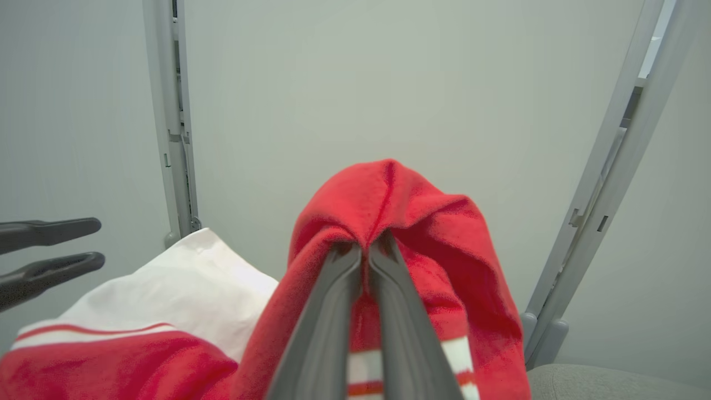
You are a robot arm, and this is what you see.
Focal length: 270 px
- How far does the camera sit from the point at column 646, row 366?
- approx. 578 millimeters
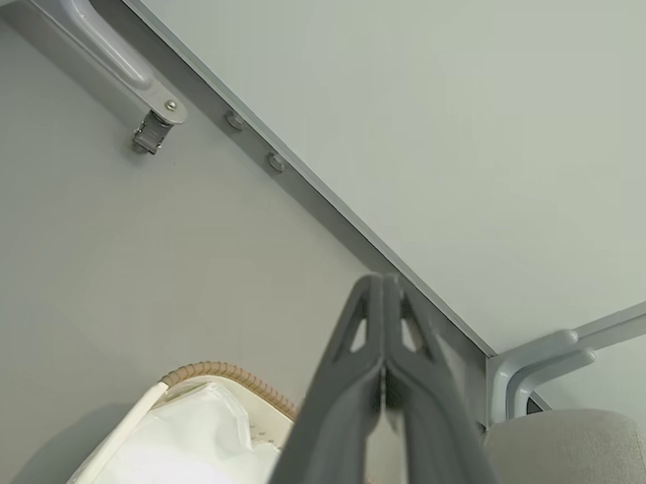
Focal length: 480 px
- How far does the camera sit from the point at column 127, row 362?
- approx. 525 millimeters
